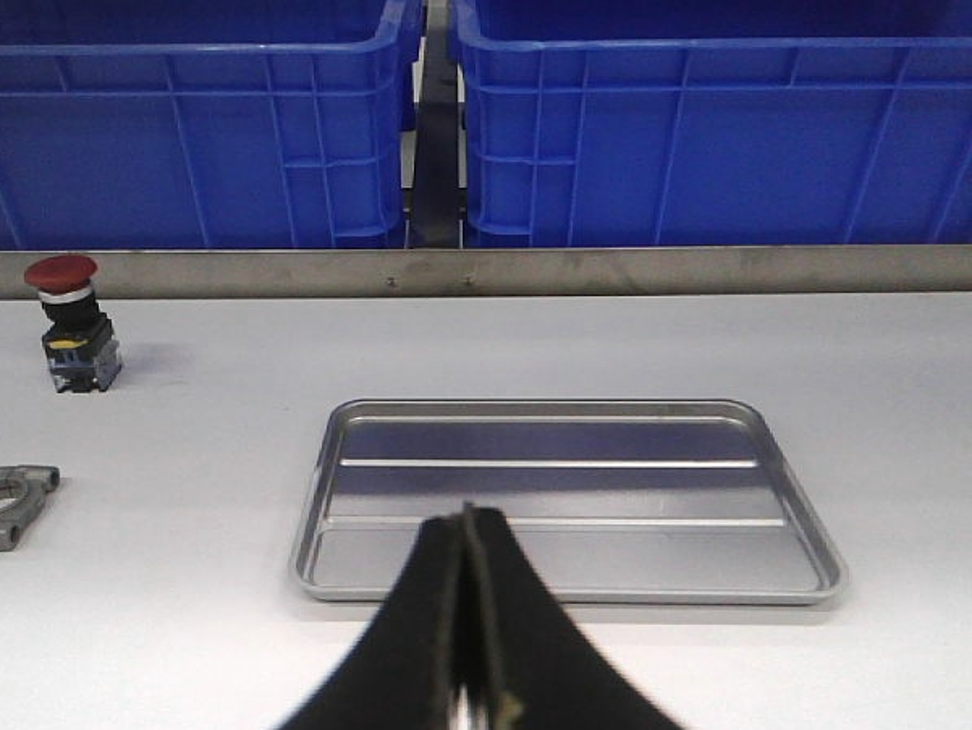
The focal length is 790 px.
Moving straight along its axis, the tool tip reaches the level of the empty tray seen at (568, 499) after 245mm.
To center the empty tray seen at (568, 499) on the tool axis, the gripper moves 54mm right and 133mm down.
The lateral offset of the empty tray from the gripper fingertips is 54mm right.
